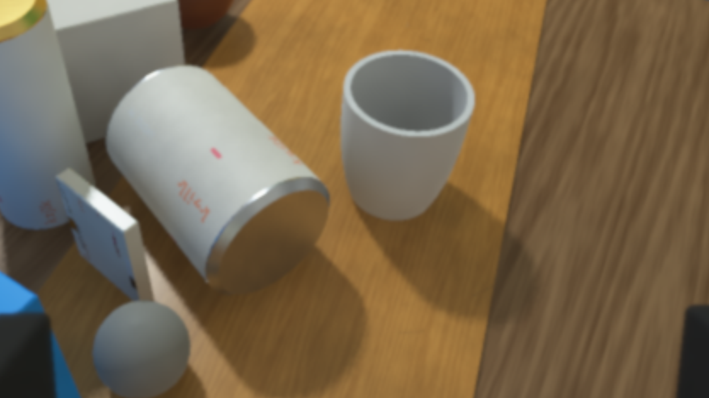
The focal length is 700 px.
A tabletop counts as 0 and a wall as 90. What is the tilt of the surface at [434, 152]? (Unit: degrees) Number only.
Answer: 89
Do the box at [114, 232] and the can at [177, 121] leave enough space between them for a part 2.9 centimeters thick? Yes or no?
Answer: no
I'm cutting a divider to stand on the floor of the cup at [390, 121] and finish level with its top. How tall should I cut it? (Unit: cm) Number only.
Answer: 7.4
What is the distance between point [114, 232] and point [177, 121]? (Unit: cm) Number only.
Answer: 6.4
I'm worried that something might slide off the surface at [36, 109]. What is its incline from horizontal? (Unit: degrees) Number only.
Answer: 90
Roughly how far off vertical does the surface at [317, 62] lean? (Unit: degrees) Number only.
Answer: 90
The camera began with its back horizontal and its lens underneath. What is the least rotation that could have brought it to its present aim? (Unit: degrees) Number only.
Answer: 41
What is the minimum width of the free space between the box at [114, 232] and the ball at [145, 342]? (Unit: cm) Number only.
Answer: 1.4
